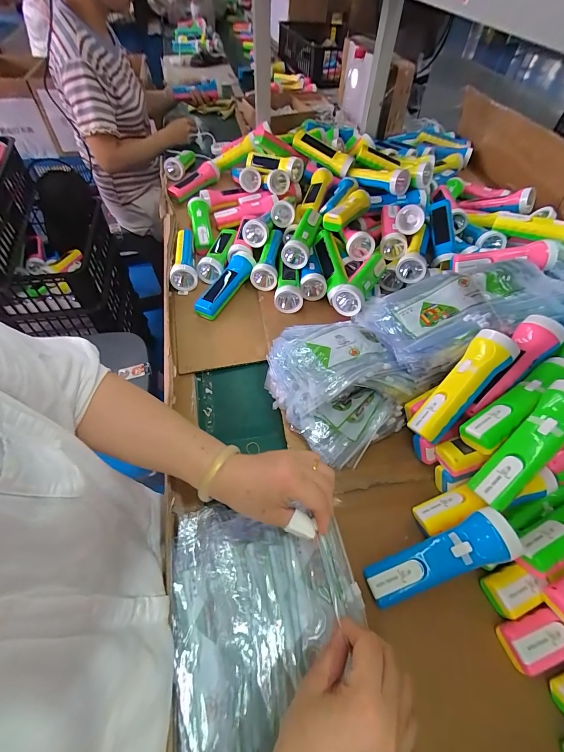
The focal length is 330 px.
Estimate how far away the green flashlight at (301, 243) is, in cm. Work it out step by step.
Opposite edges: (312, 208), (290, 269)
Actual size: about 13.6 cm
Size in pixels = sqrt((312 - 290)^2 + (269 - 208)^2) = 65 px
Distance from the camera = focal length * actual size / size in pixels = 330 * 13.6 / 65 = 69.0 cm
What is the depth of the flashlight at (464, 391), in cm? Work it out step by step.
Opposite edges: (506, 335), (416, 434)
Actual size: about 17.7 cm
Size in pixels = sqrt((506 - 416)^2 + (434 - 335)^2) = 134 px
Distance from the camera = focal length * actual size / size in pixels = 330 * 17.7 / 134 = 43.6 cm
